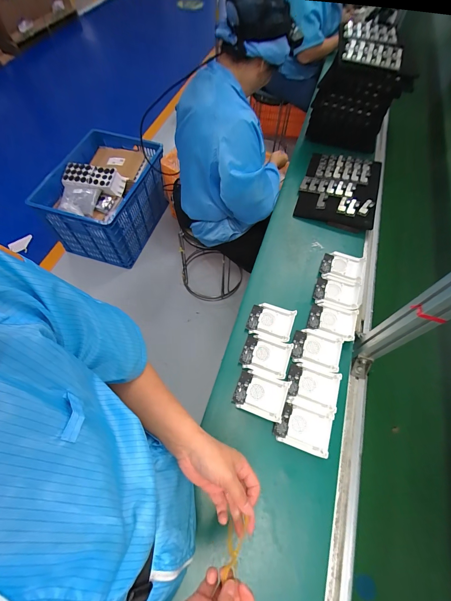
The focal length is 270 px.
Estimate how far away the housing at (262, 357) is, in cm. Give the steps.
Opposite edges: (242, 351), (289, 362)
True size: about 11.7 cm
Size in the image = sqrt((289 - 242)^2 + (362 - 351)^2) = 48 px
Depth = focal length * true size / size in the image = 270 * 11.7 / 48 = 65.8 cm
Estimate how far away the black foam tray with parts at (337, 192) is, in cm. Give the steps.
Opposite edges: (301, 182), (377, 199)
True size: about 26.9 cm
Size in the image = sqrt((377 - 301)^2 + (199 - 182)^2) = 78 px
Depth = focal length * true size / size in the image = 270 * 26.9 / 78 = 93.1 cm
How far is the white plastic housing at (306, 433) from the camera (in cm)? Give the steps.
Opposite edges: (274, 425), (329, 446)
True size: about 12.4 cm
Size in the image = sqrt((329 - 274)^2 + (446 - 425)^2) = 59 px
Depth = focal length * true size / size in the image = 270 * 12.4 / 59 = 56.7 cm
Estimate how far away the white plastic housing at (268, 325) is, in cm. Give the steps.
Opposite edges: (249, 315), (292, 327)
True size: about 11.5 cm
Size in the image = sqrt((292 - 249)^2 + (327 - 315)^2) = 45 px
Depth = focal length * true size / size in the image = 270 * 11.5 / 45 = 69.0 cm
